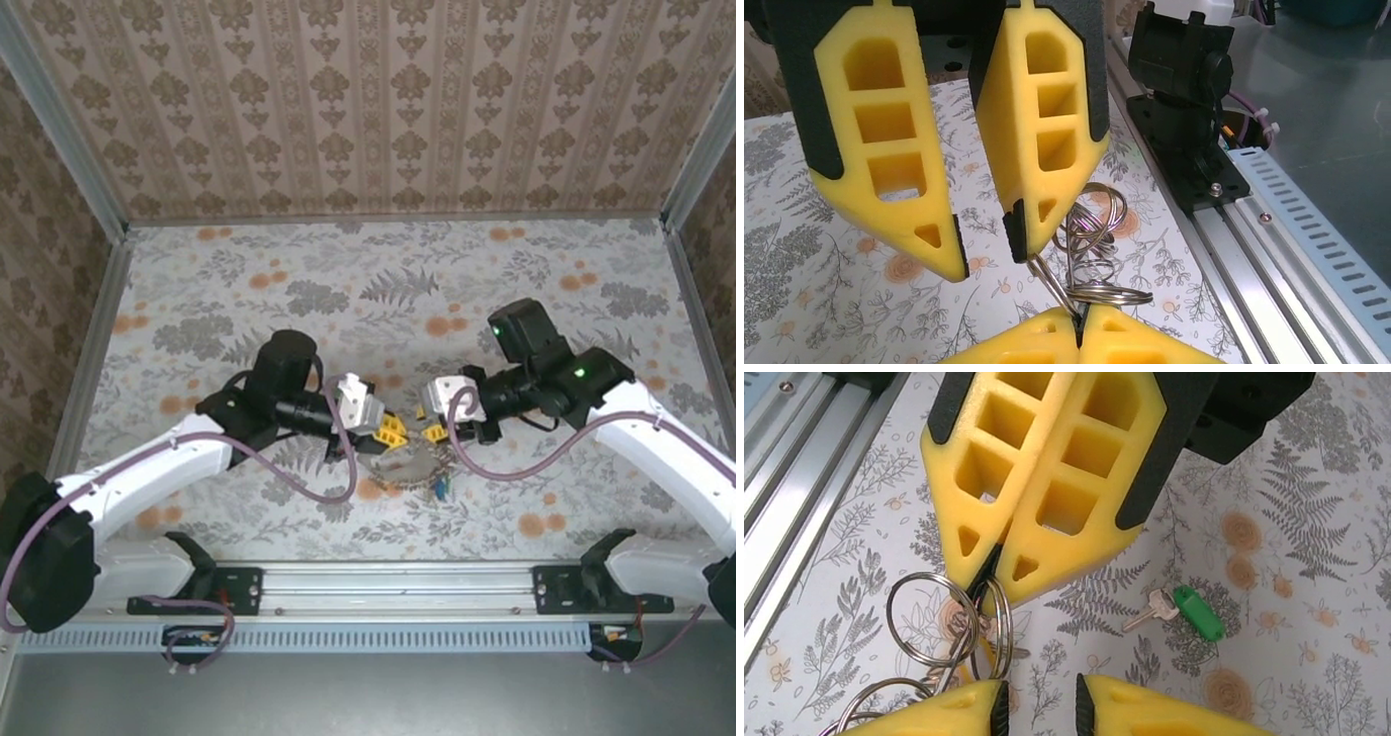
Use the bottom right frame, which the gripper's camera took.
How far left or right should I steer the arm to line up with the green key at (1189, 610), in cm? Best guess: 11.8 cm right.
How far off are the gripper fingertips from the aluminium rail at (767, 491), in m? Looks like 0.299 m.
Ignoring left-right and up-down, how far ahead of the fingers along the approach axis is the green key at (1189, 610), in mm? About 215 mm.
